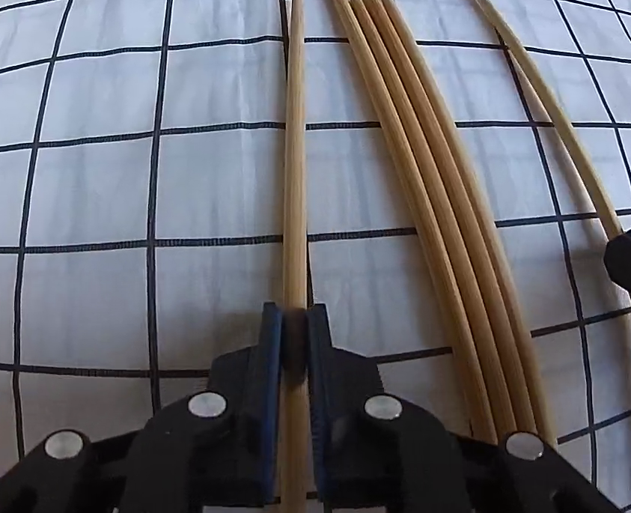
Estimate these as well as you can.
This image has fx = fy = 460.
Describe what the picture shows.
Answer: A black gripper holds a thin wooden stick above a white cloth with dark grid lines, with three similar sticks side by side to its right and another thin rod near the right edge.
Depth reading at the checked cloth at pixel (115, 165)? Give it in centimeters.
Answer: 14.1
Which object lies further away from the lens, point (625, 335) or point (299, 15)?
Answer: point (299, 15)
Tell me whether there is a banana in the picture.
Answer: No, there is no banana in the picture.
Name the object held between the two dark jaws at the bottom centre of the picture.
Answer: It is a thin, light brown wooden stick.
